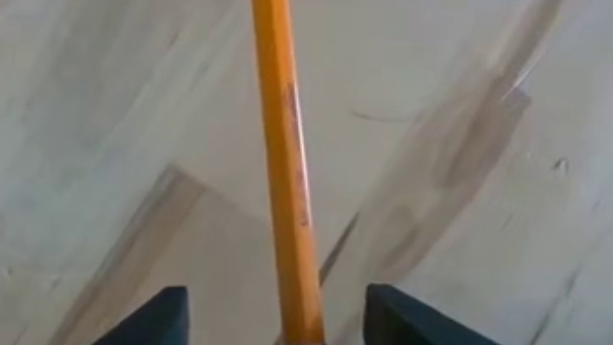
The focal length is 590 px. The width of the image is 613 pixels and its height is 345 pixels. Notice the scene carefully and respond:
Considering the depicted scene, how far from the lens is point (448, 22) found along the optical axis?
15.7cm

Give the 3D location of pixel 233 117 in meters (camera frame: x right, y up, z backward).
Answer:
(-0.017, 0.013, -0.140)

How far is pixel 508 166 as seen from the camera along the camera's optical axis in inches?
6.20

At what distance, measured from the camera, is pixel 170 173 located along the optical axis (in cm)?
13.5

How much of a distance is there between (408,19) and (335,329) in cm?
7.9

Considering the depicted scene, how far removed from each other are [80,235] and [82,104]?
0.030 metres

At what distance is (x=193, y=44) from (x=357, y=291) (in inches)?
2.77

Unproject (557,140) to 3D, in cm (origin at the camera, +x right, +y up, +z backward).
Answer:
(6.4, 0.8, -16.2)

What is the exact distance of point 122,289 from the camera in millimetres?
129

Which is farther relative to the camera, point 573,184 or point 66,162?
point 573,184

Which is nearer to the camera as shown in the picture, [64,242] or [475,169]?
[64,242]

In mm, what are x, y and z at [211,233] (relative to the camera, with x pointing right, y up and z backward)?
(-22, -14, -136)

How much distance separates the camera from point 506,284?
6.08 inches

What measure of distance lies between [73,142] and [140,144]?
0.049 feet

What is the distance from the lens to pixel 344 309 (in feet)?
0.468

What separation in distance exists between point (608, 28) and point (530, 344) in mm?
85

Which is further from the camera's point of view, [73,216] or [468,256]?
[468,256]

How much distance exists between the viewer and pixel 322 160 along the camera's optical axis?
0.145 metres

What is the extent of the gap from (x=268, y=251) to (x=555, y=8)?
99 mm

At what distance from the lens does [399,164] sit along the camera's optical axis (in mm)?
150

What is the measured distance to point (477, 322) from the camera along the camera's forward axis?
15.1cm
